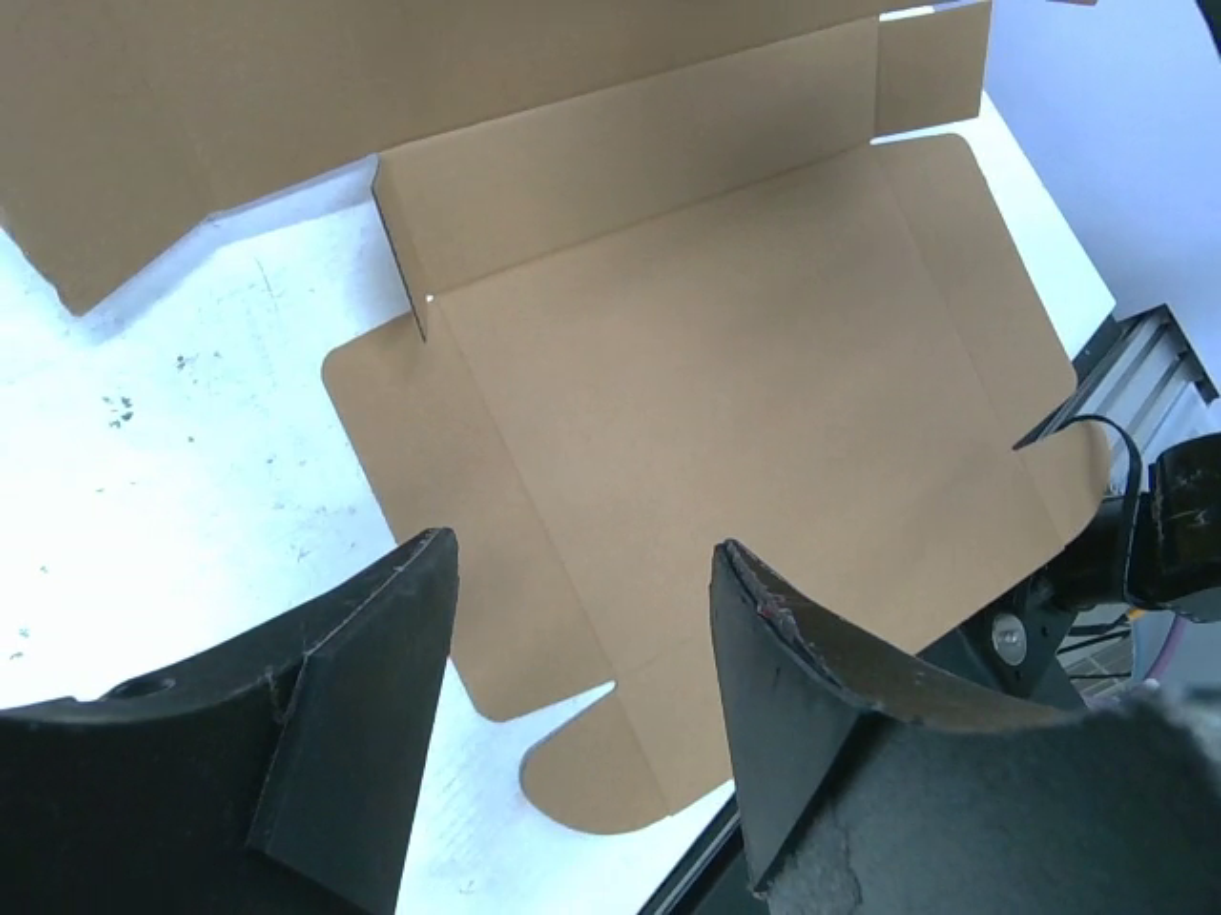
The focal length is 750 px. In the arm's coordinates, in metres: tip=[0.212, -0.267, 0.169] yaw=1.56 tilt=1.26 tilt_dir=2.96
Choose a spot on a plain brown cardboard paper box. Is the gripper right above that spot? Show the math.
Plain brown cardboard paper box: pixel (722, 319)
Spot straight below the gripper: (399, 627)
Error right in the image ≈ 0.139 m
Error up in the image ≈ 0.160 m
Image right, in the arm's axes = (cos(yaw), sin(yaw)) = (cos(1.56), sin(1.56)) = (0.011, 1.000)
Image up, in the arm's axes = (-sin(yaw), cos(yaw)) = (-1.000, 0.011)
Move = error right · image right + error up · image up = 0.139 · (0.011, 1.000) + 0.160 · (-1.000, 0.011) = (-0.158, 0.141) m
Target = tip + move = (0.212, -0.267) + (-0.158, 0.141) = (0.054, -0.126) m
Distance to move = √((-0.158)² + 0.141²) = 0.212 m
Lined up (within 0.02 m)? 0.212 ≥ 0.02, so no
